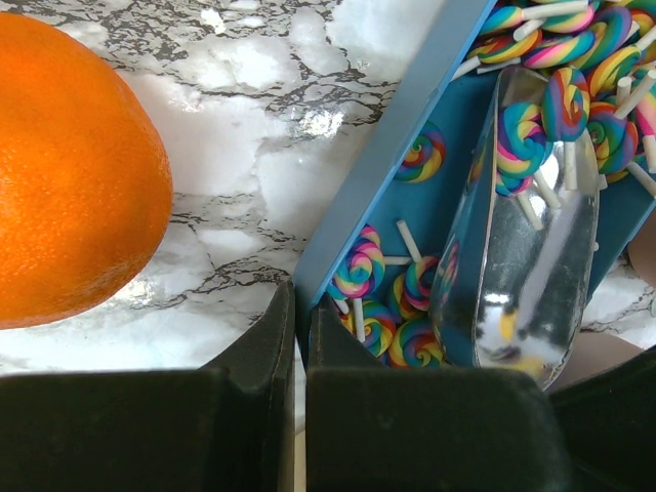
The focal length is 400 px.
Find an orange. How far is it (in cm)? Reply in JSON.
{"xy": [87, 189], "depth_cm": 8.4}
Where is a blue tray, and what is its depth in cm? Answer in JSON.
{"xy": [370, 197], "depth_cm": 12.0}
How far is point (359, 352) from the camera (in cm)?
8.9
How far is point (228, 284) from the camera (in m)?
0.162
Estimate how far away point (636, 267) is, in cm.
20.4
